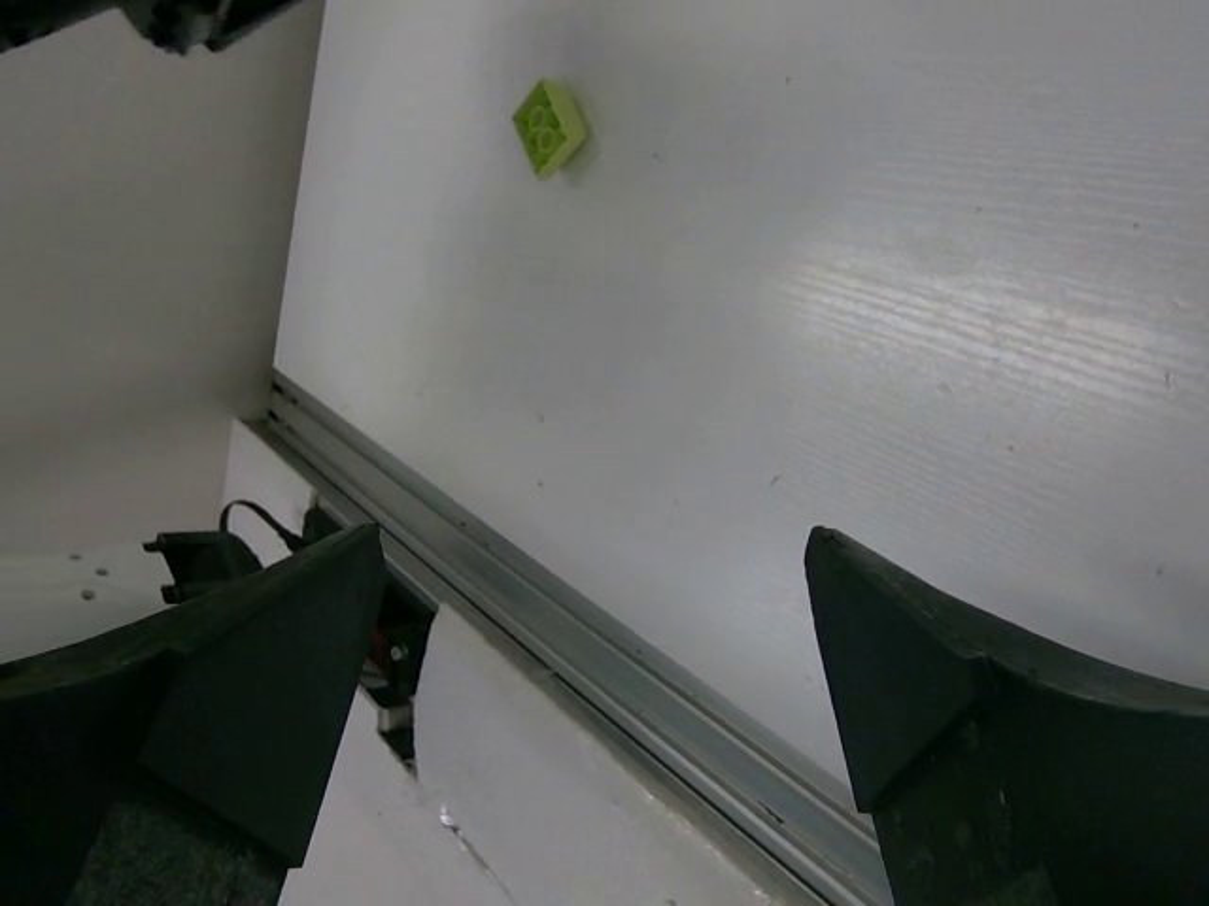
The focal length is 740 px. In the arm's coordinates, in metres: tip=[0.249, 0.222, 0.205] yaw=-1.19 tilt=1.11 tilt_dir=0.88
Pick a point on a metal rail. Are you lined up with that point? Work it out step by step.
Metal rail: at (769, 801)
Going straight down, the gripper lands at: (950, 511)
Error right in the image ~ -0.089 m
Error up in the image ~ -0.139 m
Image right, in the arm's axes = (cos(yaw), sin(yaw)) = (cos(-1.19), sin(-1.19)) = (0.372, -0.928)
Image up, in the arm's axes = (-sin(yaw), cos(yaw)) = (0.928, 0.372)
Move = error right * image right + error up * image up = -0.089 * (0.372, -0.928) + (-0.139) * (0.928, 0.372) = (-0.162, 0.031) m
New position = tip + move = (0.249, 0.222) + (-0.162, 0.031) = (0.087, 0.253) m
Distance to move = sqrt((-0.162)**2 + 0.031**2) = 0.165 m
Lined up (within 0.02 m)? 0.165 >= 0.02, so no
